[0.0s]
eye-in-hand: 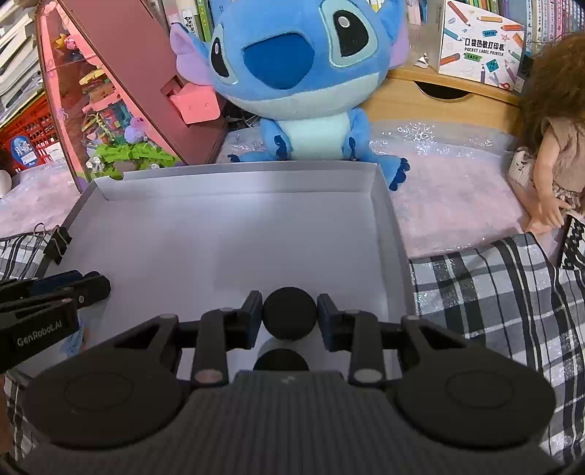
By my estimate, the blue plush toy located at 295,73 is 157 millimetres from the camera.
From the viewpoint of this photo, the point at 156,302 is 184 millimetres away.
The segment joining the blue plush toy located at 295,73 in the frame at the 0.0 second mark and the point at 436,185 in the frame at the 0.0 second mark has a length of 175 millimetres.
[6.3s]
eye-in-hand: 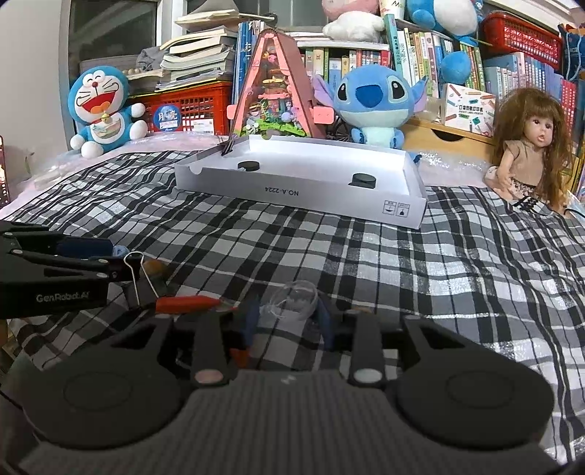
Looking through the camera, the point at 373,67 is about 401 millimetres away.
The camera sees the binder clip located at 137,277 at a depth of 173 millimetres.
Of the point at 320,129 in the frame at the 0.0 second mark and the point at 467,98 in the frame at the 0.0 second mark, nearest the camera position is the point at 320,129 in the frame at the 0.0 second mark.
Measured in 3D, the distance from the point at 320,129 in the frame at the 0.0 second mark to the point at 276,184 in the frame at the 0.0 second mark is 61 millimetres.
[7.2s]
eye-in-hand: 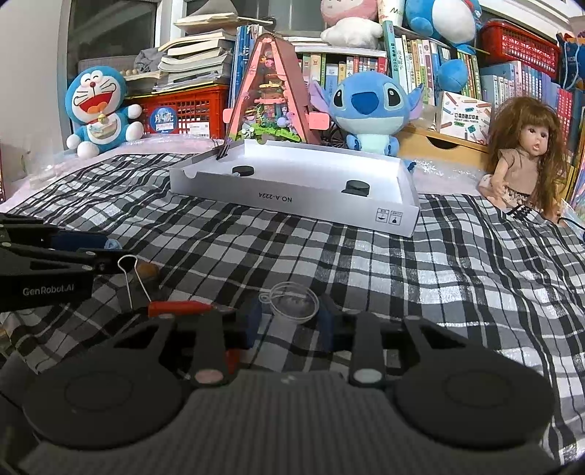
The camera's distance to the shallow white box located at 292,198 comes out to 288 millimetres.
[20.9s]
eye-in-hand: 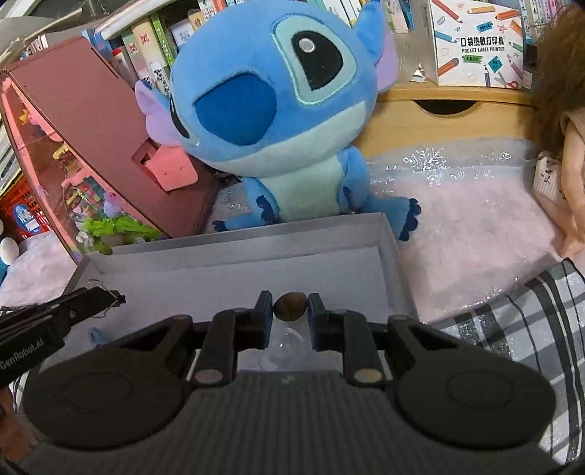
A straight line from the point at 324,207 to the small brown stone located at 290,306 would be 73 millimetres long.
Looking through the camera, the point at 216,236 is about 208 millimetres away.
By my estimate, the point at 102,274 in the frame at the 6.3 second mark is 138 millimetres from the camera.
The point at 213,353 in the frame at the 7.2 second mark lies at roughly 65 millimetres from the camera.
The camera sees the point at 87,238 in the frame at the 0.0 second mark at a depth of 225 millimetres.
